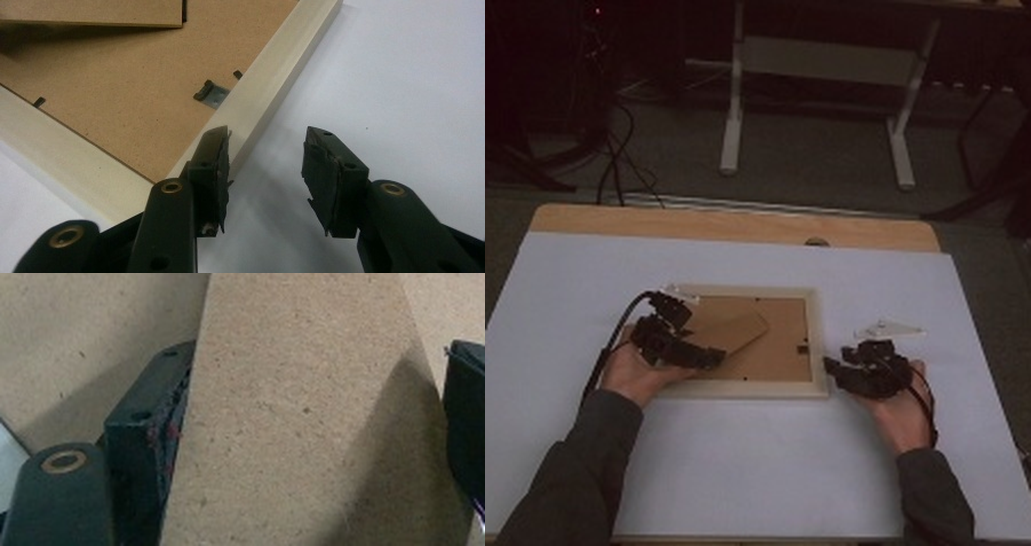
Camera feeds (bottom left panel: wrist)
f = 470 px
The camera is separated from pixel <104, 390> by 12.9 centimetres.
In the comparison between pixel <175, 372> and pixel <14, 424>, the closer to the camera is pixel <175, 372>.
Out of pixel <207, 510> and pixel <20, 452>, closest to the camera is pixel <207, 510>.
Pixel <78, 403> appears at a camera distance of 12.8 centimetres.
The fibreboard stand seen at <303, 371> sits 9.4 centimetres from the camera.
